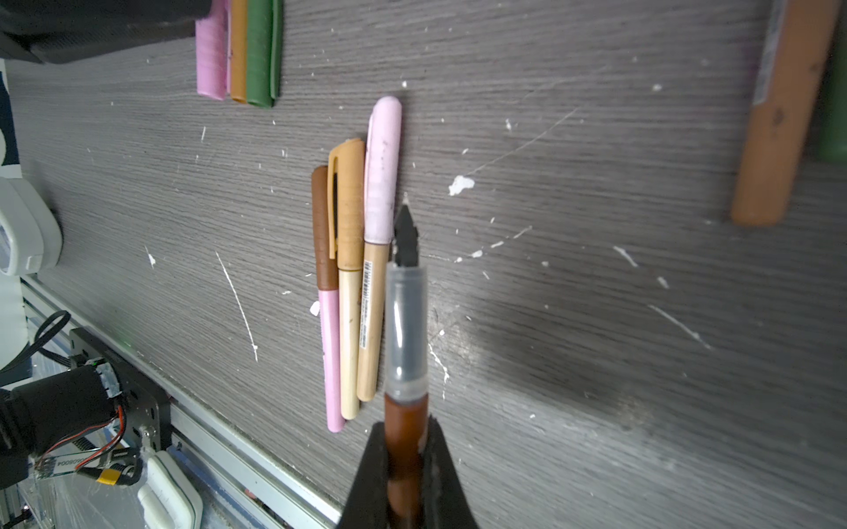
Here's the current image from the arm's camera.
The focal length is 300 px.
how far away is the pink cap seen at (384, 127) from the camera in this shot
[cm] 12.5cm
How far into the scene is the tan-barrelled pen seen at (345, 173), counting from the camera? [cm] 13.7cm
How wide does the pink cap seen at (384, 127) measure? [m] 0.015m
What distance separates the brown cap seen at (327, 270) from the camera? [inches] 6.0in
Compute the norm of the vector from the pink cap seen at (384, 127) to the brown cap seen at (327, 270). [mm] 70mm
